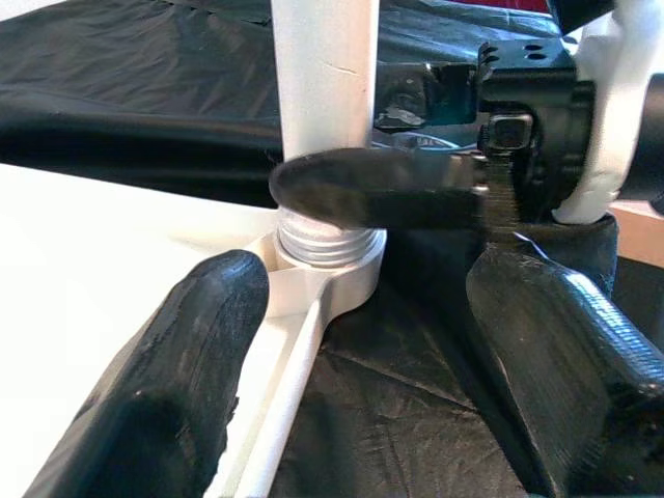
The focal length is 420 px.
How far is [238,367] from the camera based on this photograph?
0.261 ft

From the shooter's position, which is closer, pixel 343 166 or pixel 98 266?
pixel 343 166

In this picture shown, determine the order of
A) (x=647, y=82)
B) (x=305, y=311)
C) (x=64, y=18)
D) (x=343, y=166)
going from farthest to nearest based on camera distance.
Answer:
(x=64, y=18) > (x=305, y=311) > (x=343, y=166) > (x=647, y=82)

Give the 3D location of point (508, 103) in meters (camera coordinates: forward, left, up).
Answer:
(0.123, -0.050, 0.042)

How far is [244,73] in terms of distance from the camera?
0.38 metres

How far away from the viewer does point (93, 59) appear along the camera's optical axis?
1.285 ft

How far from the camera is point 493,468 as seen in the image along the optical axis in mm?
167

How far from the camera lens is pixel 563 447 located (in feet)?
0.21

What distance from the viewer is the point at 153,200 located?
0.742 ft

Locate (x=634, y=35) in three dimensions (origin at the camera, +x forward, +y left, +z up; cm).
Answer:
(10.4, -7.3, 5.2)

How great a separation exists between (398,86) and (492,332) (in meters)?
0.13

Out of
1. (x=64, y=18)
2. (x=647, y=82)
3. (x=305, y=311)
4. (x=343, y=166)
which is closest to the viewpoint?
(x=647, y=82)

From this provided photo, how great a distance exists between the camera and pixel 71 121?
272mm

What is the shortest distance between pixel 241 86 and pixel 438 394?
29.7 centimetres

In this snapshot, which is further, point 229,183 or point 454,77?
point 229,183

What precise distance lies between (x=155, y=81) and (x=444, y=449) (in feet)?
1.18

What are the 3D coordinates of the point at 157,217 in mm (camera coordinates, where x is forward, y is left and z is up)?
(230, 99, 17)

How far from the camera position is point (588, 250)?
0.14 m

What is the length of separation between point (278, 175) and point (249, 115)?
18.8 centimetres

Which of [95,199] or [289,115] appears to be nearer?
[289,115]

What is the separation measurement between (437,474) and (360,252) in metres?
0.10

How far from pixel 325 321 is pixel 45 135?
223mm

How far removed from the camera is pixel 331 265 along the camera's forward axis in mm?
193
